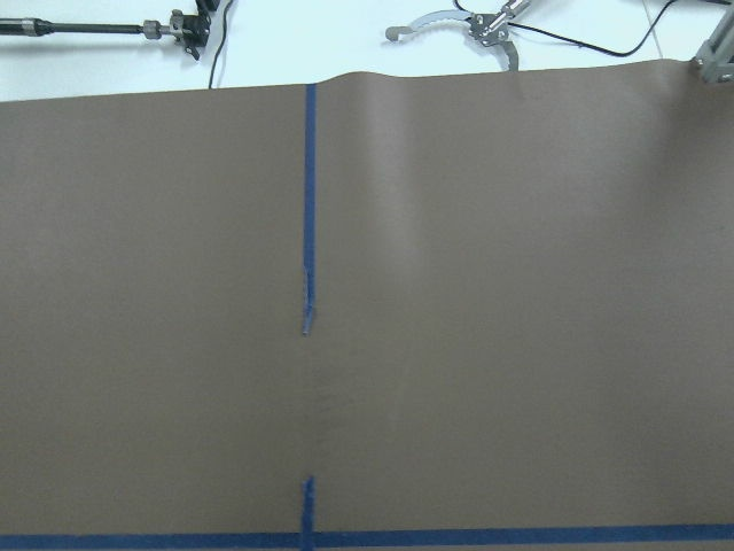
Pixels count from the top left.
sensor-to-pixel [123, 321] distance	43.6 cm
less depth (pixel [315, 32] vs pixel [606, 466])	pixel [606, 466]
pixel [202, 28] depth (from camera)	57.7 cm
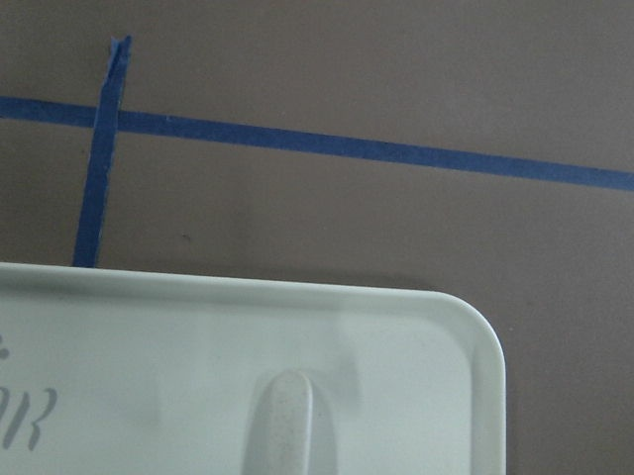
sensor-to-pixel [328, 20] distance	22.2 cm
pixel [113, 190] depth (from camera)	19.6 cm
